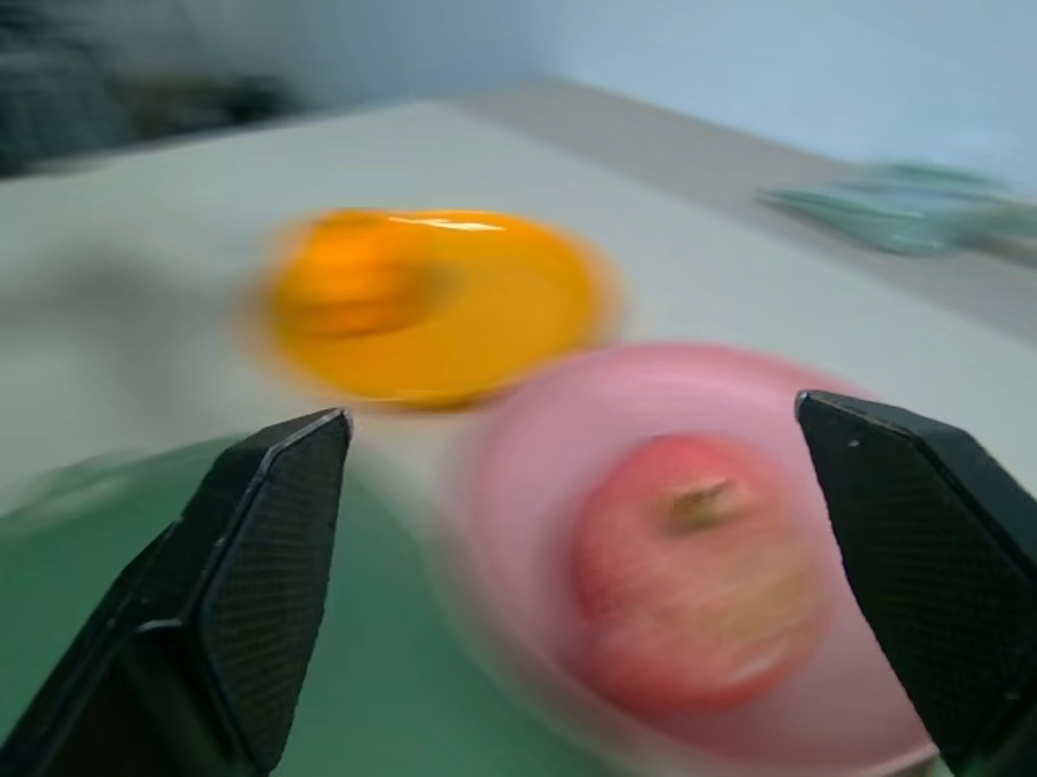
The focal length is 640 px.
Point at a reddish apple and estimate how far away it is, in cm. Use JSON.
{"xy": [700, 586], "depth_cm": 18.7}
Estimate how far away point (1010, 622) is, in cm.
6.0
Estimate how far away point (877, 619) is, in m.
0.079
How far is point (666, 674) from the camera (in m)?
0.176
